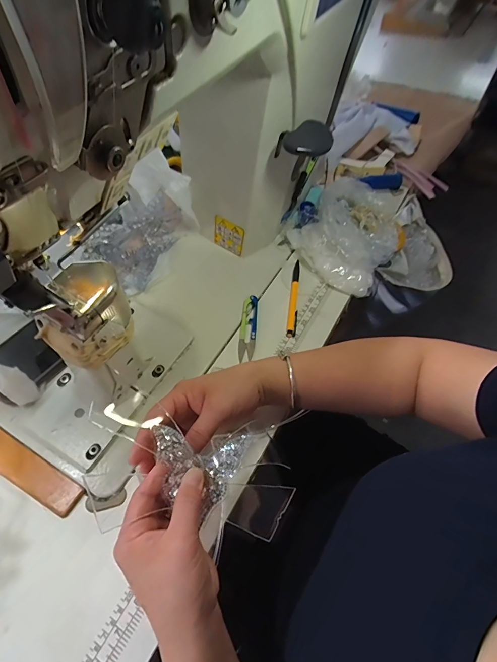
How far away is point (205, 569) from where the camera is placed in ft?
0.835

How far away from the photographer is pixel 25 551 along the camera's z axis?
0.345 meters

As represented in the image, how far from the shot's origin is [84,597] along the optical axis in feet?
1.071

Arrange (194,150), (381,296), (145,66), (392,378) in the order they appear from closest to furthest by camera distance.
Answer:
(145,66)
(392,378)
(194,150)
(381,296)

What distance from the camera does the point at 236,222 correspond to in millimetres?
496

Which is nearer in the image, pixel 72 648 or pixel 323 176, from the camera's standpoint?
pixel 72 648

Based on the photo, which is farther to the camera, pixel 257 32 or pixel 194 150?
pixel 194 150

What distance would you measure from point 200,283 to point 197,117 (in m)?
0.219

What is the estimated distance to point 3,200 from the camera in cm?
15.6

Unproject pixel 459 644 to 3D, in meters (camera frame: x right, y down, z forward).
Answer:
(0.107, 0.160, 0.178)

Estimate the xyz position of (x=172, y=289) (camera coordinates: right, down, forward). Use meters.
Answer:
(-0.110, -0.060, 0.507)

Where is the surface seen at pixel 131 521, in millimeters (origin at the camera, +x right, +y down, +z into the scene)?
(-91, 148, 272)

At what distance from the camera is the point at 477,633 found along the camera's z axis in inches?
6.94

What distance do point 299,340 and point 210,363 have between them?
0.124m

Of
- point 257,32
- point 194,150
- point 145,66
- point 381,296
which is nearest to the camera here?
point 145,66

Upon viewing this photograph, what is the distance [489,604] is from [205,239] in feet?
1.655

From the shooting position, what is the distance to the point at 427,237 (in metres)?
0.625

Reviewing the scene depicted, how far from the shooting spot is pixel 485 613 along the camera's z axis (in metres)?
0.179

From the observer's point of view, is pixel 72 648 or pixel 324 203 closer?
pixel 72 648

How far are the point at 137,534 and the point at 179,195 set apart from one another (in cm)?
37.9

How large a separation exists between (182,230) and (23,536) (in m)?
0.434

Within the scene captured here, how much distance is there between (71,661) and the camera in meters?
0.302

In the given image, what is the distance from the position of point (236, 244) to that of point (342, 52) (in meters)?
0.262
